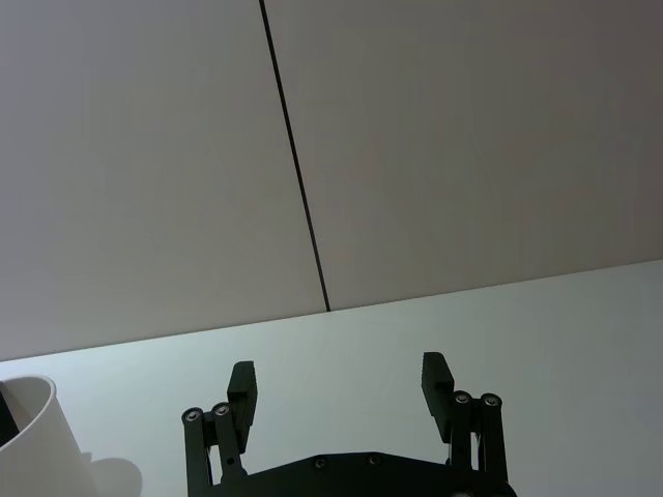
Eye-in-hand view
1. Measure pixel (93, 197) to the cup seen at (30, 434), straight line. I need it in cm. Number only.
27.5
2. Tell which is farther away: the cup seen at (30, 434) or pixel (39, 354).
pixel (39, 354)
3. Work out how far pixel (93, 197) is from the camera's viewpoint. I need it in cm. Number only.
44.3
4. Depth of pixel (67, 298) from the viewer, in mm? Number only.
498
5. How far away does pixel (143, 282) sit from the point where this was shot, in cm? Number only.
49.1
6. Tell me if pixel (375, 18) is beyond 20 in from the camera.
nope
